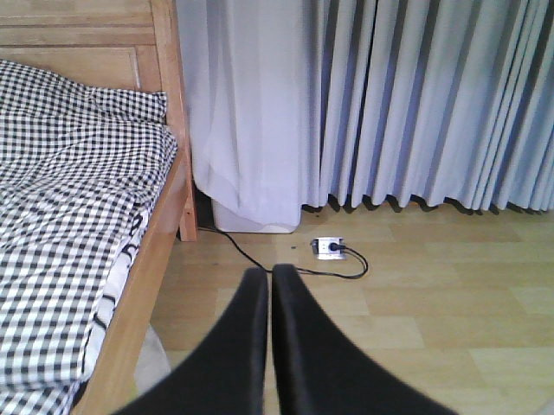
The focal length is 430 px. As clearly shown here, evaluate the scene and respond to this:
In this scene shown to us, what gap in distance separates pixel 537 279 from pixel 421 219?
1.523 feet

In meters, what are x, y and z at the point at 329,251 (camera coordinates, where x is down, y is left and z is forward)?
(0.228, -0.228, 1.617)

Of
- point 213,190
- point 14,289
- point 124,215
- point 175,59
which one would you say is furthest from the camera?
point 213,190

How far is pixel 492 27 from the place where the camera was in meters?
1.459

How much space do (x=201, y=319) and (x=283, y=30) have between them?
37.79 inches

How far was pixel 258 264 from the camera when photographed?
5.161 feet

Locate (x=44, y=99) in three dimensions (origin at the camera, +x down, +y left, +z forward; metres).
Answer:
(-0.259, 0.636, 1.228)

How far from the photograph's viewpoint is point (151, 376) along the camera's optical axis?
115.2 centimetres

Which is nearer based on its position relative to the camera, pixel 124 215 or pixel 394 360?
pixel 124 215

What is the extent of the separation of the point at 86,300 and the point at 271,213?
1.031 meters

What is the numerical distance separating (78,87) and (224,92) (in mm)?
459

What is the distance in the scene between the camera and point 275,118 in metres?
1.516

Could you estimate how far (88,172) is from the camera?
1.023m

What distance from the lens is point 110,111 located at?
132.7 cm

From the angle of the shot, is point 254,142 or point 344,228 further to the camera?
point 344,228

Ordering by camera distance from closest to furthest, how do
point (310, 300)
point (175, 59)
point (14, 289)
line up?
point (310, 300), point (14, 289), point (175, 59)

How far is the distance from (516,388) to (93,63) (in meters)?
1.502

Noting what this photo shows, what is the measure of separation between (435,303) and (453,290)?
0.096m

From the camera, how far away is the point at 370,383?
6.8 centimetres

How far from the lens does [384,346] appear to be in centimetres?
126.3

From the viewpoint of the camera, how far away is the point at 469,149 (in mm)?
1694

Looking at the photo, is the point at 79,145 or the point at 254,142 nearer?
the point at 79,145

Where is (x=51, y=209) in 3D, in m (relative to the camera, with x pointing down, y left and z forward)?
(0.036, 0.414, 0.825)
